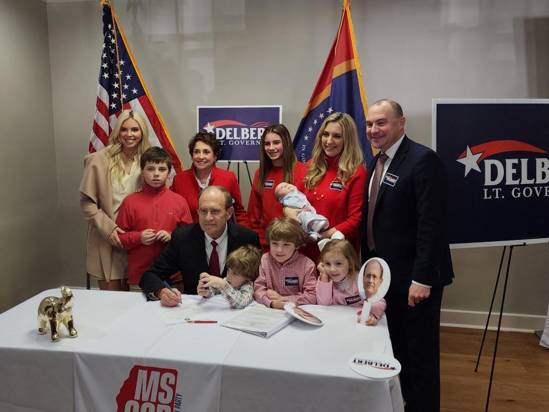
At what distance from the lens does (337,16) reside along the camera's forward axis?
3.87m

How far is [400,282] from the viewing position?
7.35 ft

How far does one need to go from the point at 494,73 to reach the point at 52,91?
3800mm

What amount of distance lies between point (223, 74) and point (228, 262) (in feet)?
7.66

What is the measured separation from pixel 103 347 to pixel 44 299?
11.1 inches

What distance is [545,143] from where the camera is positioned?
2.74 m

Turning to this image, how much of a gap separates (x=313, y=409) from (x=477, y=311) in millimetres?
2909

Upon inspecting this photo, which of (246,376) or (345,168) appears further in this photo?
(345,168)

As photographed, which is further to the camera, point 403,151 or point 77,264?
point 77,264

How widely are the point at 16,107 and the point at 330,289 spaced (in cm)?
311

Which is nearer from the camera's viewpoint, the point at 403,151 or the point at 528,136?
the point at 403,151

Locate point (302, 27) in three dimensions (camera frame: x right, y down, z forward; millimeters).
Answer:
(227, -1482, 3910)

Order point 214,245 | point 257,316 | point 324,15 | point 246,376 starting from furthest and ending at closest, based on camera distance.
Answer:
1. point 324,15
2. point 214,245
3. point 257,316
4. point 246,376

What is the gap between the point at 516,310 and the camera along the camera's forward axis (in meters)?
3.99

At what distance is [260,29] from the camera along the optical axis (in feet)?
13.0

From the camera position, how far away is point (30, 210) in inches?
157

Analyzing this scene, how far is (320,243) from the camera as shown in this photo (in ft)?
7.36

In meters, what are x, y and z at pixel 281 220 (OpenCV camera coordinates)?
(0.03, 0.06, 2.17)

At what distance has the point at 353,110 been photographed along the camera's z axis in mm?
3468

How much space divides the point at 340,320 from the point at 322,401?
1.53ft

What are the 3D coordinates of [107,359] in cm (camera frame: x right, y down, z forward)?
(-58, 54, 163)

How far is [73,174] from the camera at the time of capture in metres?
4.31

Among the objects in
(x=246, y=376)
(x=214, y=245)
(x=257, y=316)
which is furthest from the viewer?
(x=214, y=245)
